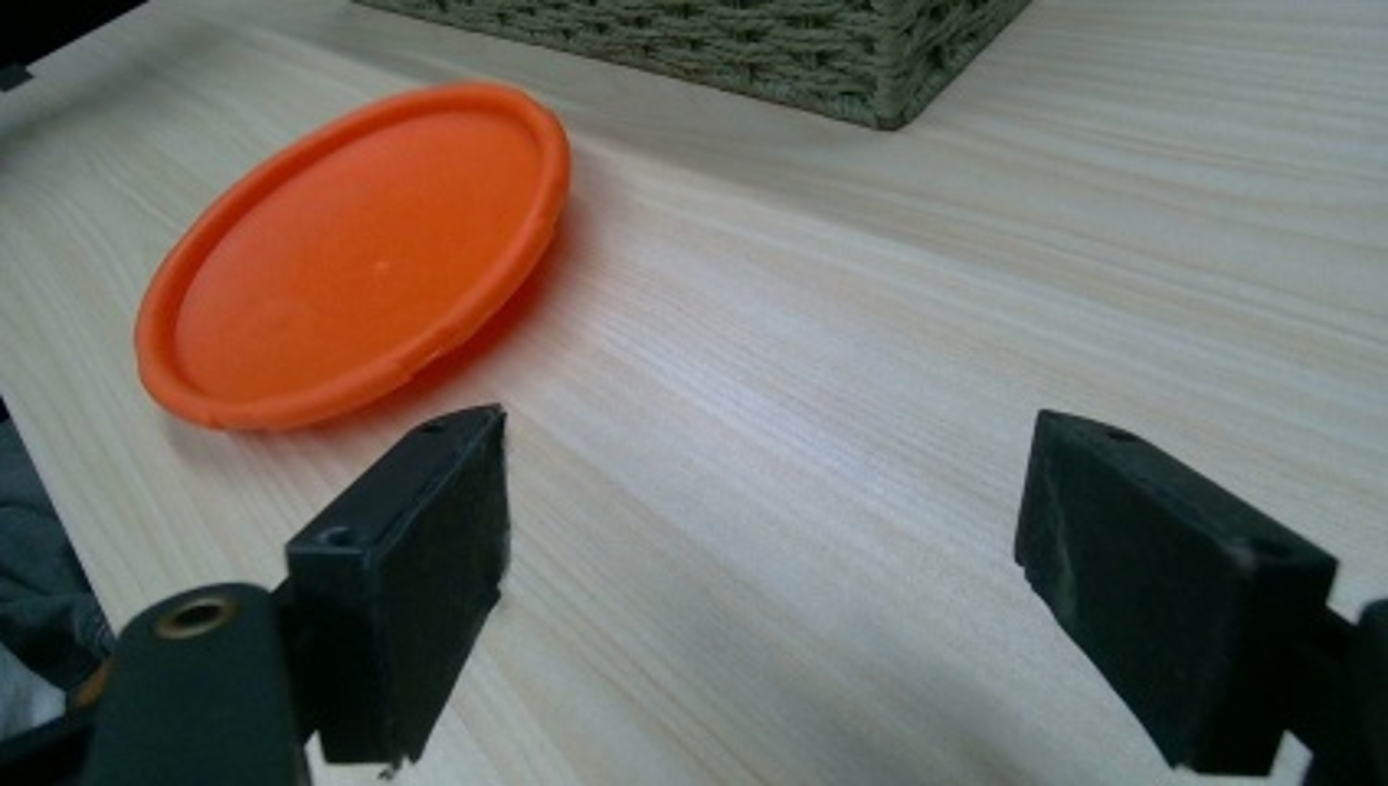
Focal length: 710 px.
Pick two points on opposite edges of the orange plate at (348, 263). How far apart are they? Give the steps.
Physical size ≈ 14.2 cm
Edge pixels: (155, 395), (554, 120)
Size in pixels = √((554 − 155)² + (395 − 120)²) = 485 px
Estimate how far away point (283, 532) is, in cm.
18.6
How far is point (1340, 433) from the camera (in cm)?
13.7
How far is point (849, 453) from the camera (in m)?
0.160
